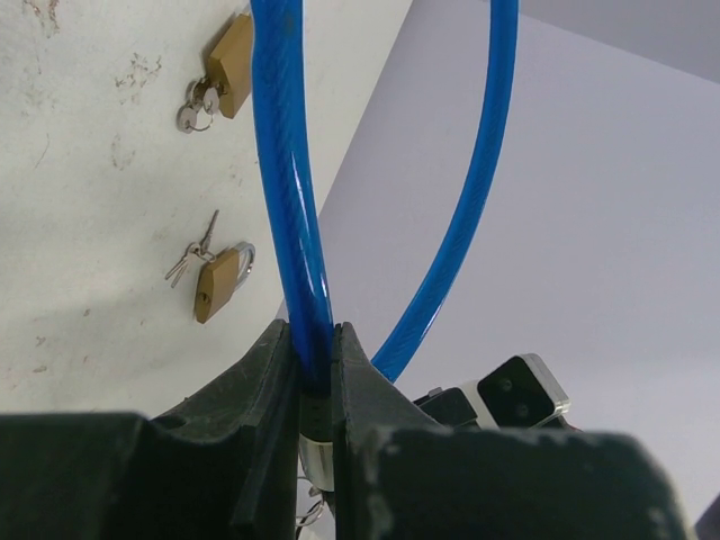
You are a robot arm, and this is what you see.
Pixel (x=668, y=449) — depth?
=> 79.3 cm
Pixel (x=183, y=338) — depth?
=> 48.4 cm
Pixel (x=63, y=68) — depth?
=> 22.1 cm
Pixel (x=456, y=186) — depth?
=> 81.0 cm
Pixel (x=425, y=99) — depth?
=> 81.2 cm
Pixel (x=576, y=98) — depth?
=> 78.6 cm
